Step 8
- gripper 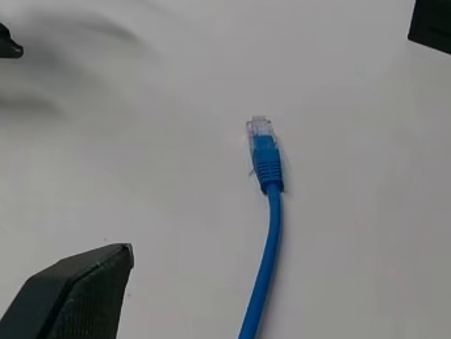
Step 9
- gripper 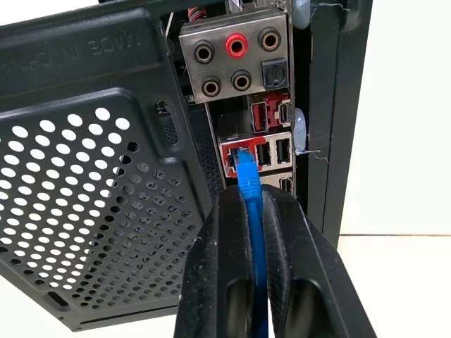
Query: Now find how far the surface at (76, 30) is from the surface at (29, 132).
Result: 4.3 cm
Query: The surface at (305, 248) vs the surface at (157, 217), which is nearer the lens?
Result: The surface at (305, 248)
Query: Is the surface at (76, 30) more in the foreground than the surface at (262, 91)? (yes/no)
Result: Yes
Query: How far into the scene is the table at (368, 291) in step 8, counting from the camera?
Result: 17.5 cm
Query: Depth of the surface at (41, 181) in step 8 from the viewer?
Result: 22.9 cm
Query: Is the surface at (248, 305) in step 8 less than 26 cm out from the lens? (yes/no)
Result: Yes
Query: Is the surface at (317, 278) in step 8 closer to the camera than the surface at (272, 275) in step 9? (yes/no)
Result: No
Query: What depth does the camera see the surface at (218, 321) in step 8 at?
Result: 17.0 cm
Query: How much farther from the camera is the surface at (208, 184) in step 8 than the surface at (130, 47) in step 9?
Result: 12.9 cm
